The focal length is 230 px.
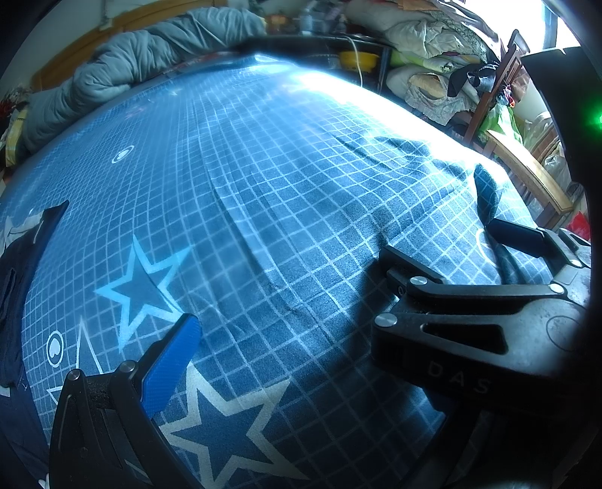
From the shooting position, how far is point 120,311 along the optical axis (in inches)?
4.39

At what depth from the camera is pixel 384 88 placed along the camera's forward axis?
0.950 meters

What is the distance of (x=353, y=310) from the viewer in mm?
114

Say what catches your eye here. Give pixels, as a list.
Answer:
- dark navy garment (15, 281)
- blue grid-patterned cloth (319, 225)

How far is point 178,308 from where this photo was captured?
11.6 cm

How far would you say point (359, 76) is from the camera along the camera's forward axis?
107.0cm
